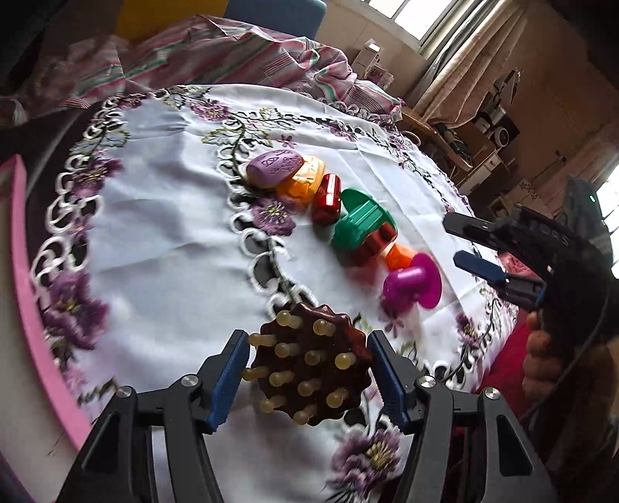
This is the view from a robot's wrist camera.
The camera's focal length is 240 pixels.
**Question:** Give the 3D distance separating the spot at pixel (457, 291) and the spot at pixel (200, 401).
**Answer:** about 33.0 centimeters

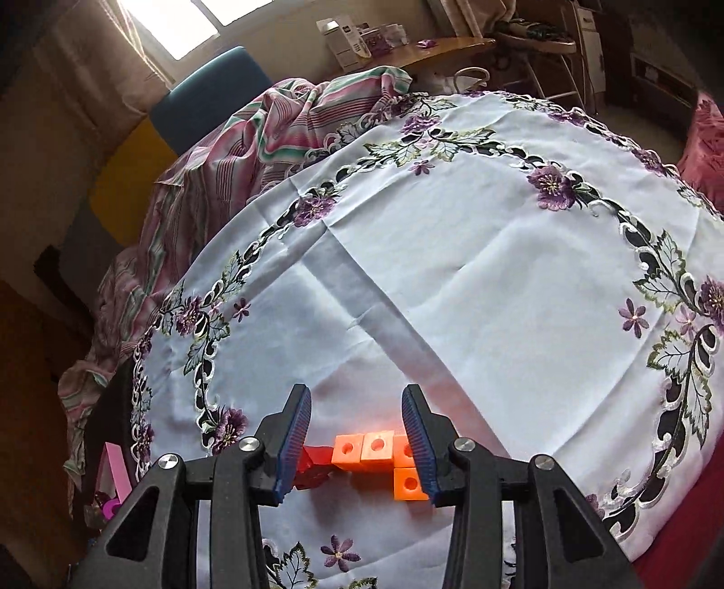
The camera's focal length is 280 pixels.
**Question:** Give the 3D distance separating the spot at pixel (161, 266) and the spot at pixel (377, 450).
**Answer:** about 68.7 centimeters

